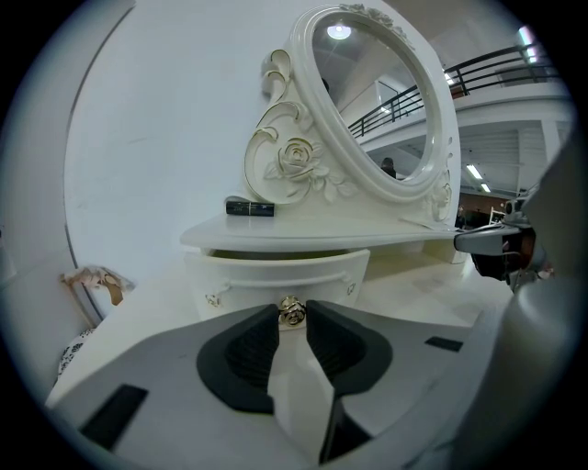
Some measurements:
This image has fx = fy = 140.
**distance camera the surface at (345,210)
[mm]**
262

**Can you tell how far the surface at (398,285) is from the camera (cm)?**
19.6

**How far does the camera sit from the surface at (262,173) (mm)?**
206

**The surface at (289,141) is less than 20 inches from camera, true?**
yes

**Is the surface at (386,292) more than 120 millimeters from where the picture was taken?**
yes

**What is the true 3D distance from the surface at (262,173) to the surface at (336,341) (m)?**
0.223

